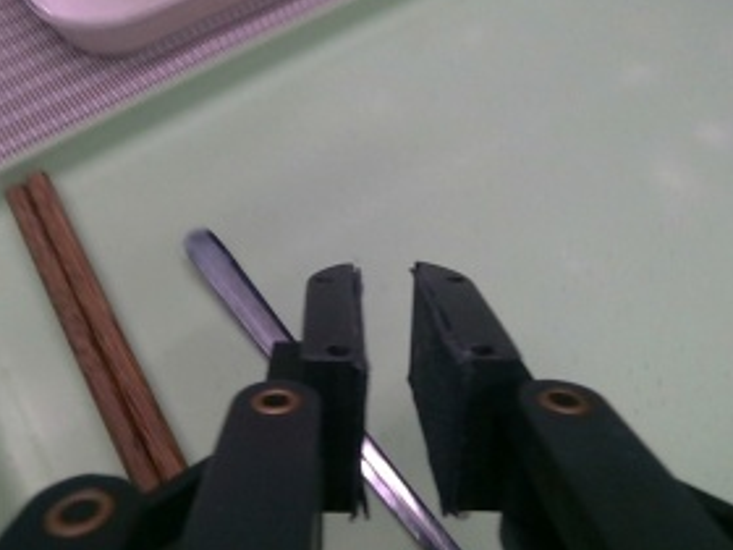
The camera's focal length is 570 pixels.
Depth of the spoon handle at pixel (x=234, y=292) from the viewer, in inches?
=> 6.1
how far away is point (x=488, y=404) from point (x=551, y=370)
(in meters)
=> 0.076
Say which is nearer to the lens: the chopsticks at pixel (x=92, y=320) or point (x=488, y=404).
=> point (x=488, y=404)
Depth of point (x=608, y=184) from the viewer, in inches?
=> 7.0
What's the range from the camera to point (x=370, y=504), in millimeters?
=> 128
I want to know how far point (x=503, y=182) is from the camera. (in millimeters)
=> 179
